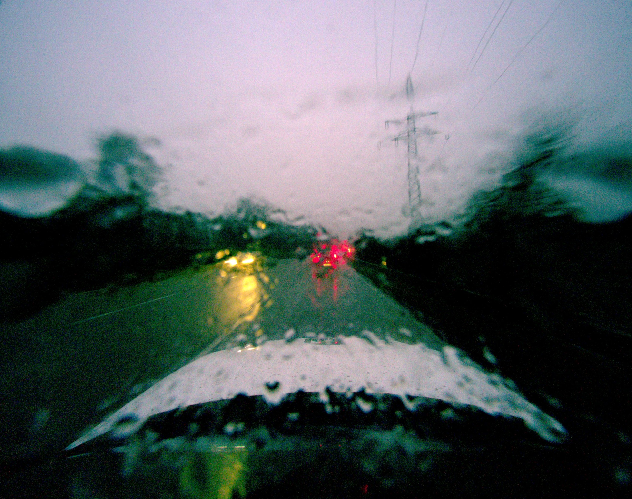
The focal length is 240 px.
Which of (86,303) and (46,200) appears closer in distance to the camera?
(86,303)

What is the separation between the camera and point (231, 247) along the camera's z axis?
24.9 m

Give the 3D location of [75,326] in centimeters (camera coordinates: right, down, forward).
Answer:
(-515, 163, 496)

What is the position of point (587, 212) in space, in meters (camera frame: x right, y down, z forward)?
(7.54, -1.00, 6.68)

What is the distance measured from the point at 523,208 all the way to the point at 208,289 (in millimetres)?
11549

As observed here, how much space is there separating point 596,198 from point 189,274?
19.6 metres

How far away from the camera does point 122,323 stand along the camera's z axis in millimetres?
5212

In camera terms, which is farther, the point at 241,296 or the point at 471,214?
the point at 471,214

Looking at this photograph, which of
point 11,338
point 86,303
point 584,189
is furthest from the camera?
point 86,303

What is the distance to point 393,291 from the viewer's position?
27.8 feet

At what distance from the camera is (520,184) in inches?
302

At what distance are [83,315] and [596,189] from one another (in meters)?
14.5

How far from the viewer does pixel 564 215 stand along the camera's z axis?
6.90 m

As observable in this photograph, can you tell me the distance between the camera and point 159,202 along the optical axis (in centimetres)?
1710

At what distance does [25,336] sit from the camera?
4444 mm

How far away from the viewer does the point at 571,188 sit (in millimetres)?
6657

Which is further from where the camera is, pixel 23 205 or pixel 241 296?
pixel 23 205

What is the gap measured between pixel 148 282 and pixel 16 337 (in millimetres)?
8656

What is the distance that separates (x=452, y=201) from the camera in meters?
11.8

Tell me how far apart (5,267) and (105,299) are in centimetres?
366

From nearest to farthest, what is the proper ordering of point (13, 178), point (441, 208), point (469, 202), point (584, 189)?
1. point (584, 189)
2. point (469, 202)
3. point (441, 208)
4. point (13, 178)

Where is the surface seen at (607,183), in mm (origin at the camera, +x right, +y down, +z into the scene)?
(7476, -1654, 6147)

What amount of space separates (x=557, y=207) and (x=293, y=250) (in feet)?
150
